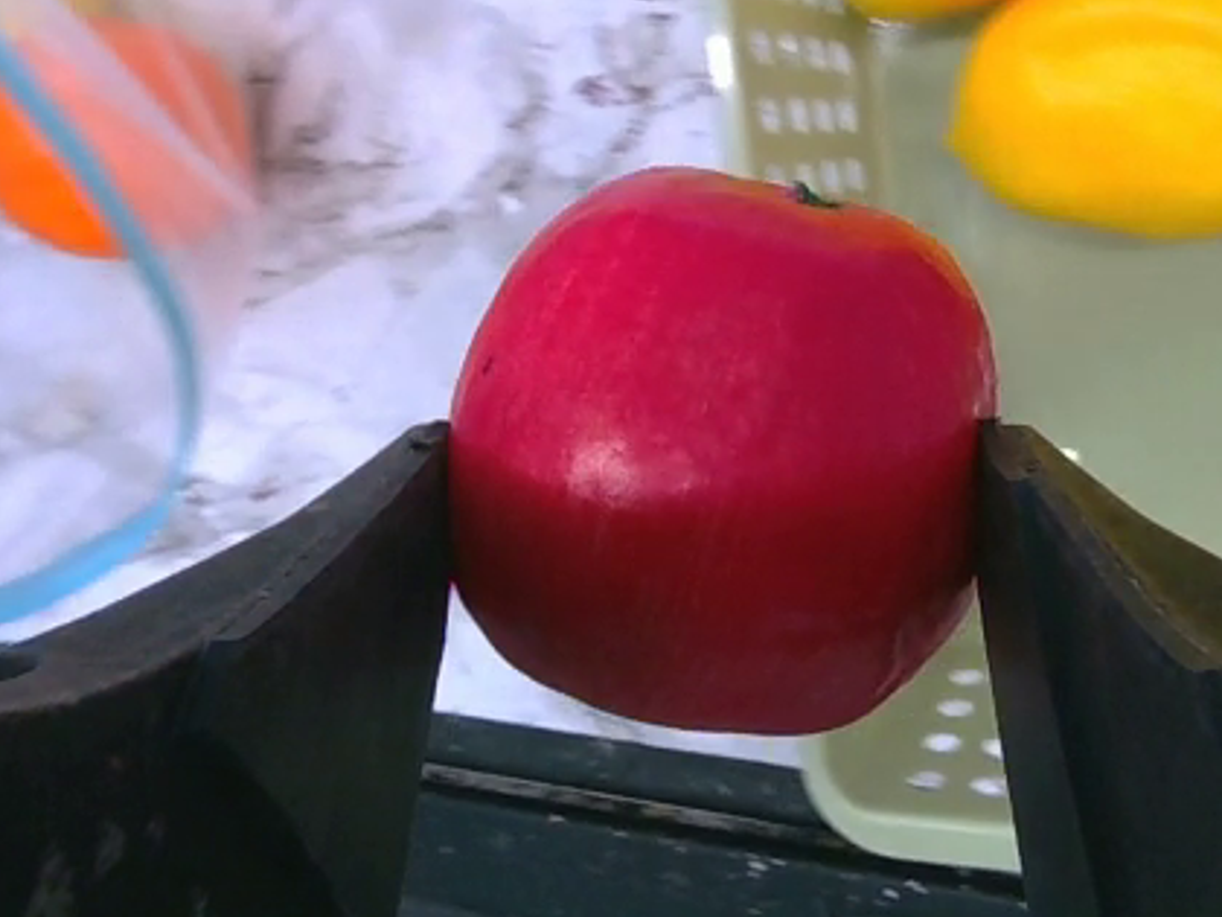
- With x increasing to the right across the image, is the x-coordinate of the red apple less than that of the lemon?
- yes
- Which direction should the red apple be nudged, right or left, to bring it sideways toward the lemon in the picture?
- right
- When handing tools across in bottom-to-top image order, which of the lemon or the red apple passes over last?
- the lemon
- By the rule that equal-sized things look smaller with distance, which of two equal-sized objects at these positions would seem smallest, the lemon or the red apple?
- the lemon
